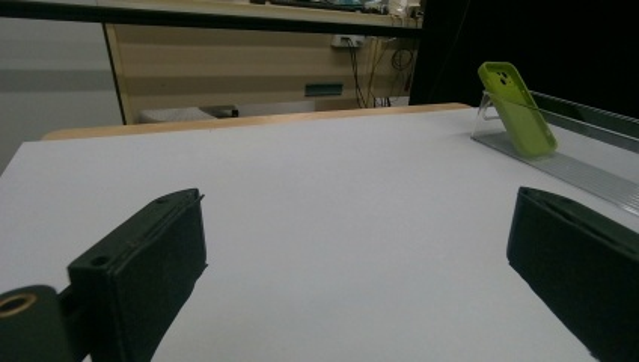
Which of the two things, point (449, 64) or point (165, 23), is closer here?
point (165, 23)

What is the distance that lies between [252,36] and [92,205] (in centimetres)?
128.8

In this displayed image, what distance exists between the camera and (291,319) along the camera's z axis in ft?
0.64

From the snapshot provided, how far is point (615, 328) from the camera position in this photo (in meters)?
0.07

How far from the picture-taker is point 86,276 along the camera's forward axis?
0.06 m

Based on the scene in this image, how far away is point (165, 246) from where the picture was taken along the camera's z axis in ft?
0.24

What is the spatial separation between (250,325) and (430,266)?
136 millimetres

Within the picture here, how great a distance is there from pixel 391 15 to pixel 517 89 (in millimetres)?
1274

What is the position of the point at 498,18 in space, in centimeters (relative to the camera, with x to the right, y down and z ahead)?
(66.0, -60.0, 120.2)

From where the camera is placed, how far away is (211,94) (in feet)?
4.73

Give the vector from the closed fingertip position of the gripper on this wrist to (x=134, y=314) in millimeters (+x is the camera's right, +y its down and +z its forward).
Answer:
(-45, 18, -52)

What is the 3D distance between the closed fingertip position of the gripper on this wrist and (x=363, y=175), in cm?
25.5

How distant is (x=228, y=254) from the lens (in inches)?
9.37

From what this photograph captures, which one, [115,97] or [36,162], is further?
[115,97]

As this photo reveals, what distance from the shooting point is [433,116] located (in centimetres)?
58.9

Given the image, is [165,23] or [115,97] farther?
[115,97]

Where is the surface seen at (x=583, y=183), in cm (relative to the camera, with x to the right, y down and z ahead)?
(31.1, 0.3, 38.2)

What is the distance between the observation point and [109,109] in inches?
49.91

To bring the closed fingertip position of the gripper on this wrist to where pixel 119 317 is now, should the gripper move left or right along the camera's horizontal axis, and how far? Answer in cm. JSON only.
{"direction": "left", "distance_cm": 4.5}

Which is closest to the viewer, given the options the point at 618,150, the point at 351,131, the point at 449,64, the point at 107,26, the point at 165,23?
the point at 618,150

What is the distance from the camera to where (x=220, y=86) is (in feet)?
4.72

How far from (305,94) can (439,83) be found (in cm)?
63.8

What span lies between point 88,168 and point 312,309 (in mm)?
277

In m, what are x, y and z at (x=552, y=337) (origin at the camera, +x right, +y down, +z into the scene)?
(0.141, 0.095, 0.197)

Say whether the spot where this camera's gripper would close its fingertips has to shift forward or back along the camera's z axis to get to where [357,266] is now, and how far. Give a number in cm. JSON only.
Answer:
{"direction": "forward", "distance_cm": 12.4}

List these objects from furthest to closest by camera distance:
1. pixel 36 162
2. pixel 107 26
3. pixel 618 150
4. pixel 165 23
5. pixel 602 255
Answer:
pixel 107 26
pixel 165 23
pixel 618 150
pixel 36 162
pixel 602 255

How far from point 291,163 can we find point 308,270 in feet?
0.56
